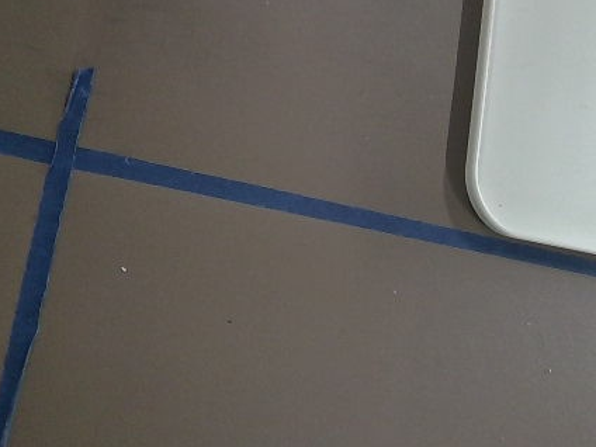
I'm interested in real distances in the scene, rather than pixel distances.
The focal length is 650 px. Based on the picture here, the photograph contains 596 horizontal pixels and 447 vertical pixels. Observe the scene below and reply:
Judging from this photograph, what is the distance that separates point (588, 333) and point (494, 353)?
0.070 m

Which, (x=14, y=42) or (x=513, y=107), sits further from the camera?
(x=513, y=107)

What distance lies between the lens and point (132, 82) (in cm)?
29.2

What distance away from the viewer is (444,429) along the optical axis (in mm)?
344

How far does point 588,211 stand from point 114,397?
0.931 ft

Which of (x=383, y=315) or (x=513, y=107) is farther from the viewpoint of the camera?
(x=513, y=107)

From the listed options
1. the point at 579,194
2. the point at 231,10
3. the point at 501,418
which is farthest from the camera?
the point at 579,194

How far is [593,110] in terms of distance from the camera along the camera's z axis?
1.291ft

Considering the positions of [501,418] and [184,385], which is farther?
[501,418]

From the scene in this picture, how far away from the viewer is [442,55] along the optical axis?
1.163 ft

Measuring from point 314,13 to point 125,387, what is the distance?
0.650 ft

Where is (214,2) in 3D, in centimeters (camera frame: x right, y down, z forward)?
(-4.0, -10.5, 30.8)

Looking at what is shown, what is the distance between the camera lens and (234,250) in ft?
1.003

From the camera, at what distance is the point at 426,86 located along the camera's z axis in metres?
0.350

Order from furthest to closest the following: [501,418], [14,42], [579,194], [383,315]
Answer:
[579,194] → [501,418] → [383,315] → [14,42]

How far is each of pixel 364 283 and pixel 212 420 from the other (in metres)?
0.097

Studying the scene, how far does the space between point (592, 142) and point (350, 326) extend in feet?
0.641

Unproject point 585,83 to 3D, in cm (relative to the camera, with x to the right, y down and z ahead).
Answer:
(17.7, -8.6, 39.2)

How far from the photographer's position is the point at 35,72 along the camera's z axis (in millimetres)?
277

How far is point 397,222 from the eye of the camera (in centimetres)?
33.9

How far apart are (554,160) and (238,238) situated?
19.8cm

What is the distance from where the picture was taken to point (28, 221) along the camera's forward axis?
27.4 centimetres

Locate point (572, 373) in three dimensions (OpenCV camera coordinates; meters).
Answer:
(0.160, 0.087, 0.379)
